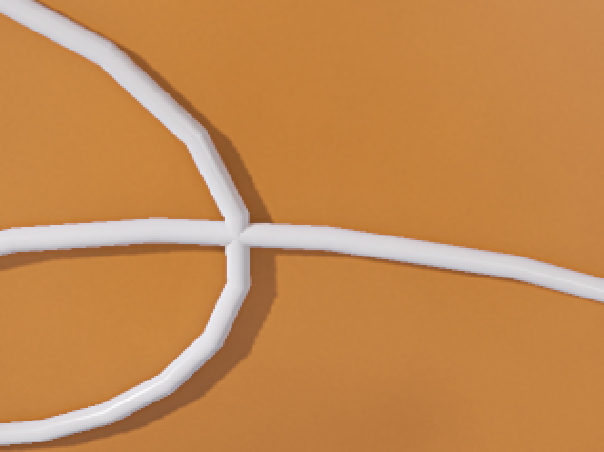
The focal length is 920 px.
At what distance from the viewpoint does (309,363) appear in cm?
14.8

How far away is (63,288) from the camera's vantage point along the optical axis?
143mm

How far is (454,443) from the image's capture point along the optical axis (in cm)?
15.4

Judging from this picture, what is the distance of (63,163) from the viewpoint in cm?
13.6

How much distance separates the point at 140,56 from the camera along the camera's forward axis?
0.430 feet

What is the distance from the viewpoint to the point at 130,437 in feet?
0.50

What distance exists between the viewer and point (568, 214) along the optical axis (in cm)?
13.9

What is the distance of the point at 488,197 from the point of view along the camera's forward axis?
13.8 cm

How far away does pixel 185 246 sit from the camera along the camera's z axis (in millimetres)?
141
